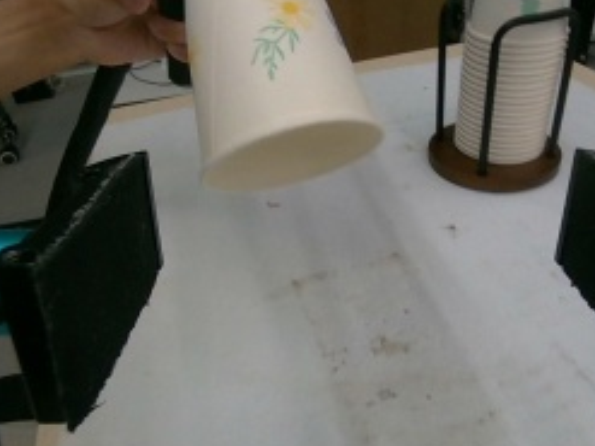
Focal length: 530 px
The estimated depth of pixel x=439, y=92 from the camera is 16.5 in.
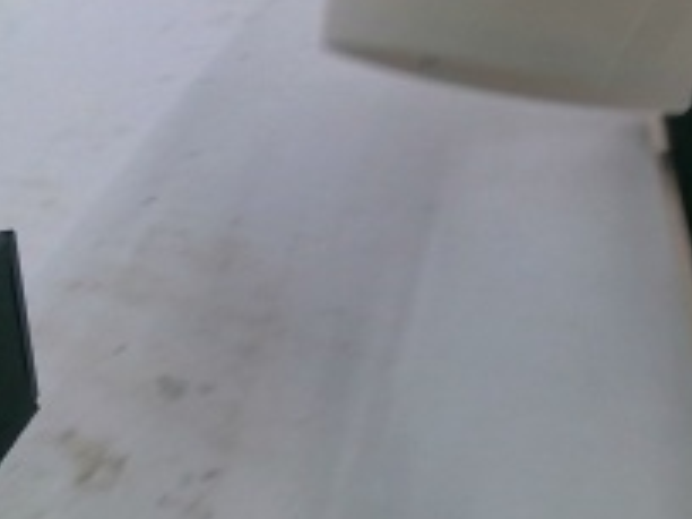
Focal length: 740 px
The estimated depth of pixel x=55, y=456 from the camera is 7.6 in.
